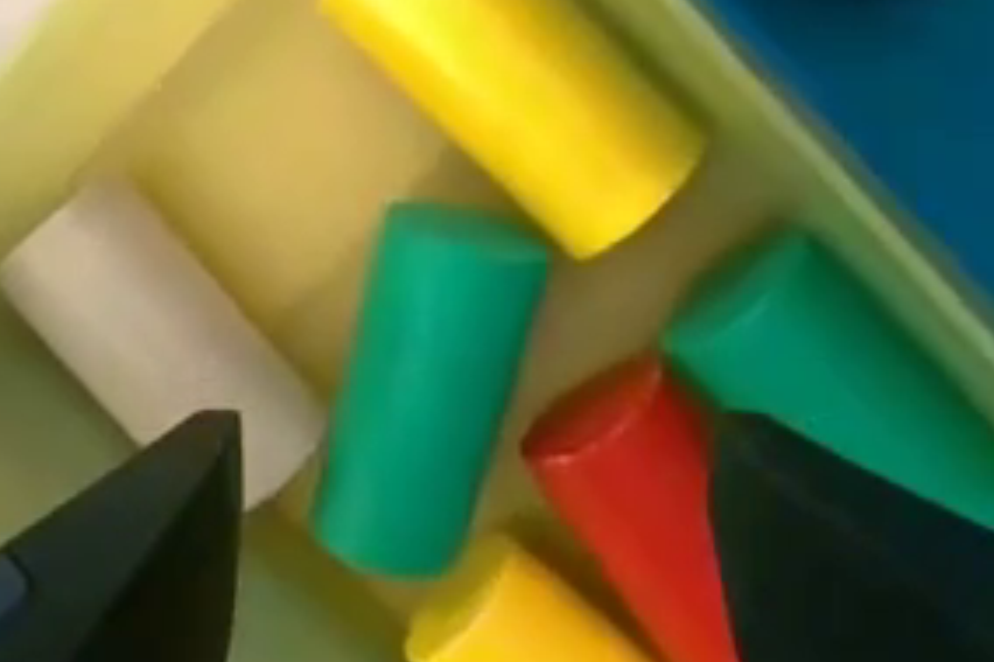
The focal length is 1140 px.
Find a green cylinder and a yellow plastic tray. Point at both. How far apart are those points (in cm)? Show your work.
Green cylinder: pixel (456, 271), depth ≈ 18.5 cm
Yellow plastic tray: pixel (183, 82), depth ≈ 20.9 cm
Difference across the image ≈ 5.9 cm
Depth difference = 20.9 - 18.5 = 2.4 cm
Straight-line distance = √(difference across the image² + depth difference²) = √(5.9² + 2.4²) = 6.4 cm
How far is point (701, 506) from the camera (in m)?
0.19
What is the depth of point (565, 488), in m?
0.20
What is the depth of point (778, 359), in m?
0.18
